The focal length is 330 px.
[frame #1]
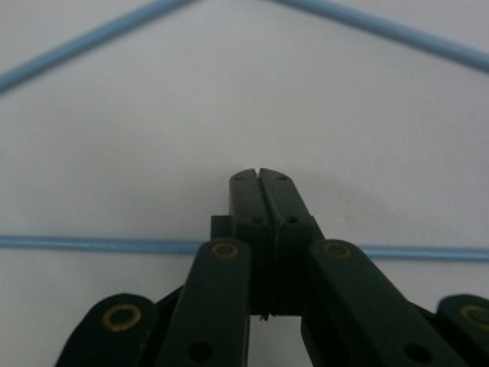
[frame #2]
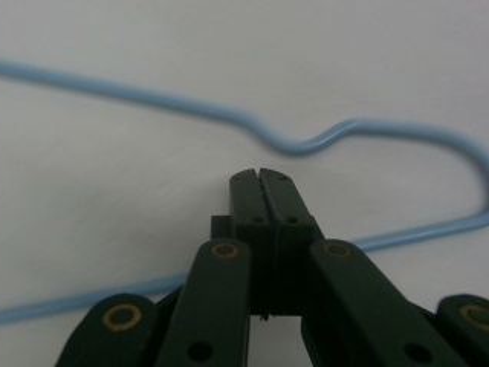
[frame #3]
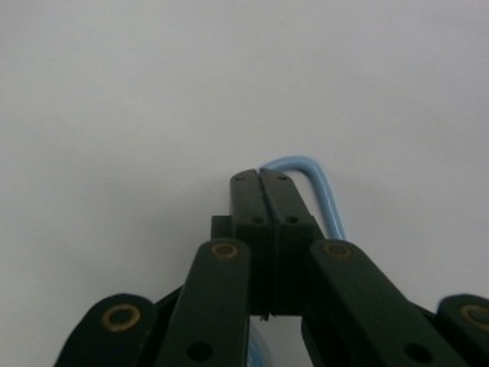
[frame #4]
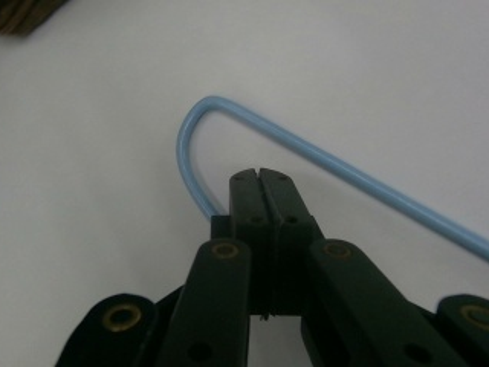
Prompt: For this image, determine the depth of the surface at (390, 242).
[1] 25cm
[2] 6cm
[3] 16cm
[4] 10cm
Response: [4] 10cm

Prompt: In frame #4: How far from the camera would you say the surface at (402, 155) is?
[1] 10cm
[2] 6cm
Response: [1] 10cm

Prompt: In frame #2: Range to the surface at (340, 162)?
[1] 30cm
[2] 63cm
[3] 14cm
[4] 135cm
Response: [3] 14cm

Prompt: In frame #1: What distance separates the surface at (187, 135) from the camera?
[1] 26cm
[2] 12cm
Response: [2] 12cm

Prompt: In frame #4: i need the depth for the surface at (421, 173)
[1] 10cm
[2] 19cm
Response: [1] 10cm

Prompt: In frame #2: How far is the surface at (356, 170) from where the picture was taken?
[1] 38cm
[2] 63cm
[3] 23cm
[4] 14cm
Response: [4] 14cm

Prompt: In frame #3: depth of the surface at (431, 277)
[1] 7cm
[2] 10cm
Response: [2] 10cm

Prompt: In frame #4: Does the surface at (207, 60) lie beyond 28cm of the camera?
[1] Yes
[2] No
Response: [2] No

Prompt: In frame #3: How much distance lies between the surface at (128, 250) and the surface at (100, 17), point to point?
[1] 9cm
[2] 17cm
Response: [1] 9cm

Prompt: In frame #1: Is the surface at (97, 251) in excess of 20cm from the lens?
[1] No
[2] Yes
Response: [1] No

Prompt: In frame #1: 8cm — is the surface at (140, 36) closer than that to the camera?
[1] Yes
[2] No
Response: [2] No

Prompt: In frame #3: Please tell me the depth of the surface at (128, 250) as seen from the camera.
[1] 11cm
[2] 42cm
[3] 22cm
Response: [1] 11cm

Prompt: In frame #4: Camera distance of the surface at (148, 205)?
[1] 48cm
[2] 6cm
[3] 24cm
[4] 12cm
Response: [4] 12cm

